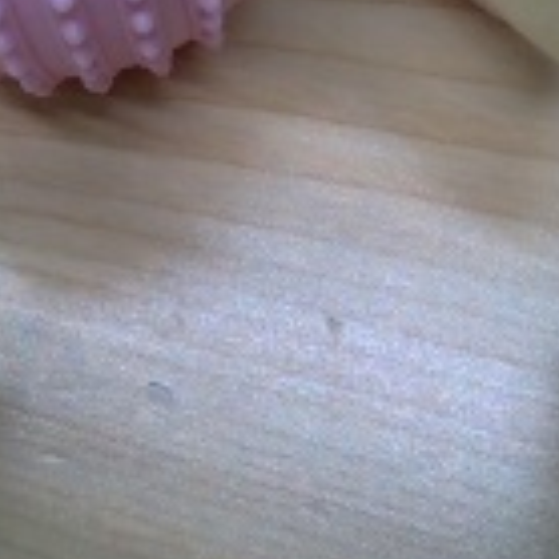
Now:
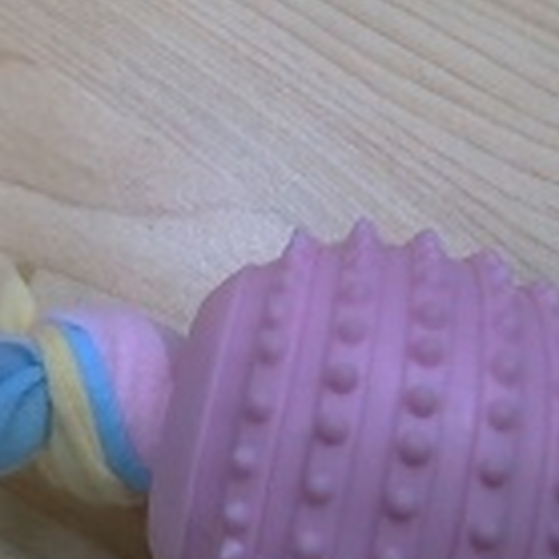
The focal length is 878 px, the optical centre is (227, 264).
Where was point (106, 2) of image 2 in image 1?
out of view
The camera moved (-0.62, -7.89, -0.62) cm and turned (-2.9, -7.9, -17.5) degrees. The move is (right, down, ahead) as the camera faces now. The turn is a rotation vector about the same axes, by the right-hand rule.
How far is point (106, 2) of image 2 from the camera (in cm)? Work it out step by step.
In image 1: out of view, so can't triangulate
Estimated depth ≈ 17.1 cm
